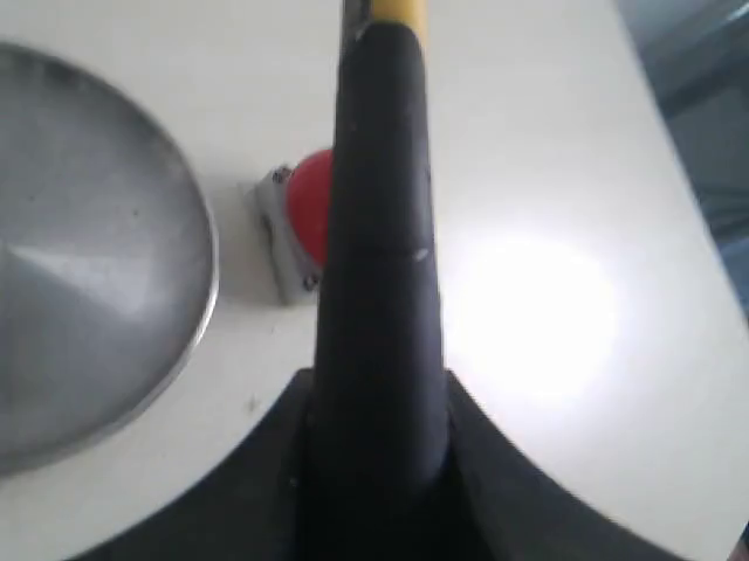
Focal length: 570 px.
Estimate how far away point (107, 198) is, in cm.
31.5
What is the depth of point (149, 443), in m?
0.288
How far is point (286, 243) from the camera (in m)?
0.357
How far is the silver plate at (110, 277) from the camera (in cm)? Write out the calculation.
True size ~ 18.5 cm
Edges: (108, 87), (108, 431)
Size in pixels = 431 - 87 = 344 px
Distance = focal length * true size / size in pixels = 570 * 18.5 / 344 = 30.7 cm
